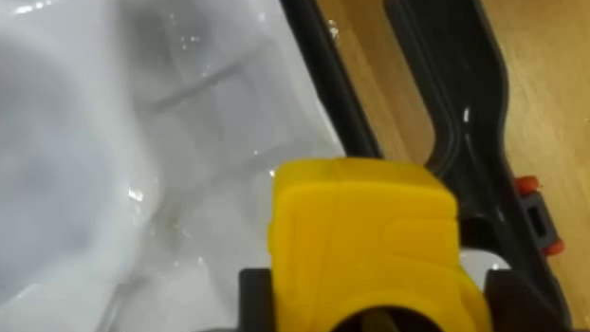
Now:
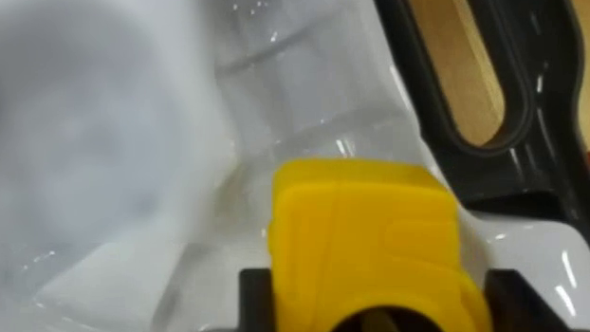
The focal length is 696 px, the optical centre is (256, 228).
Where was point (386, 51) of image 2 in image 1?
[310, 86]
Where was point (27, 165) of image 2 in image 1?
out of view
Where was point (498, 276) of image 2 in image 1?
on the gripper
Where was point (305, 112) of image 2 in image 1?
[241, 143]
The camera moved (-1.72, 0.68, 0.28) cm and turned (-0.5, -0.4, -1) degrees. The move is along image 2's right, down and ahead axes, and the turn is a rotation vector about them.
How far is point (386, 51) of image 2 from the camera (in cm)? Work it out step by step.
In image 1: (310, 86)
Lens distortion: small
Without the rotation = (310, 86) rotated by (0.5, 0.4, 1) degrees = (318, 81)
Shift in x = 318 - 386 = -68 px
Pixels from centre = 318 - 256 = 62 px
Depth = (focal length × move right - pixels from centre × move ahead) / shift = (696 × (-1.72) - 62 × 0.28) / (-68) = (-1197.12 - 17.36) / (-68) = -1214.48 / (-68) = 17.9 cm
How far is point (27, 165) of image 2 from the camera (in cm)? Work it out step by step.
In image 1: out of view, so can't triangulate
Estimated depth ≈ 19.3 cm
